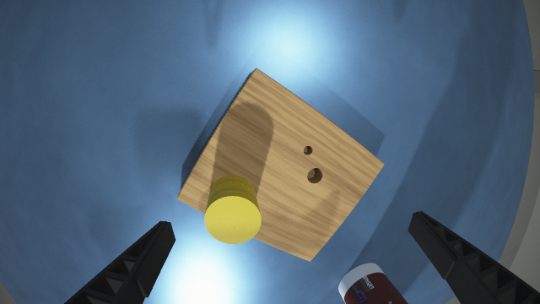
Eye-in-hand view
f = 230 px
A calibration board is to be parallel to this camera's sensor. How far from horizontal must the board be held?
17 deg
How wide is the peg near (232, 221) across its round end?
2.9 centimeters
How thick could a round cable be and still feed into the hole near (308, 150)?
0.6 centimeters
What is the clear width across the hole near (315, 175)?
1.0 centimeters
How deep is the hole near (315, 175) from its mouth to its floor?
1.0 centimeters
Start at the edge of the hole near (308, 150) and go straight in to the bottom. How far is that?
0.6 centimeters
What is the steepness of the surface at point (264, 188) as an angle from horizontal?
0 deg
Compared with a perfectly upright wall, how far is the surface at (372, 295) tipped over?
0 deg
